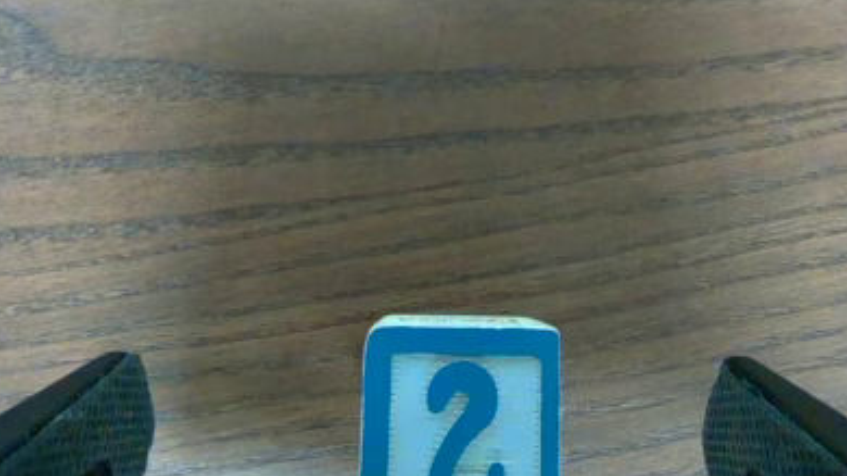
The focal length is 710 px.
distance from fingertips to the cube? Give it in cm.
About 1.3 centimeters straight-line.
